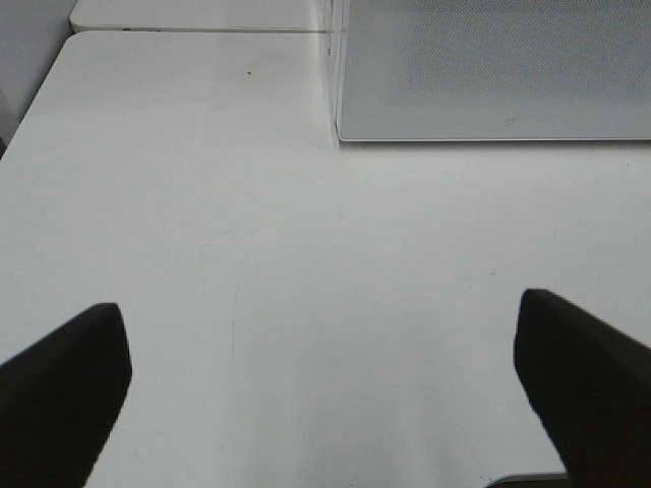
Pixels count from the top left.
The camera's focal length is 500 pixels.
### How much further from the camera does the point at (165, 179) appear to be than the point at (620, 448)?
42.1 cm.

### how far apart the point at (465, 425) and the point at (617, 186)
31.4 cm.

### How far is the point at (490, 262) from me, looking through this camera?
44.8 cm.

### How far are the point at (165, 179) and the point at (490, 262) from each other?
32.3 cm.

### Give me the range from the camera to the point at (617, 186).
51.7 cm.

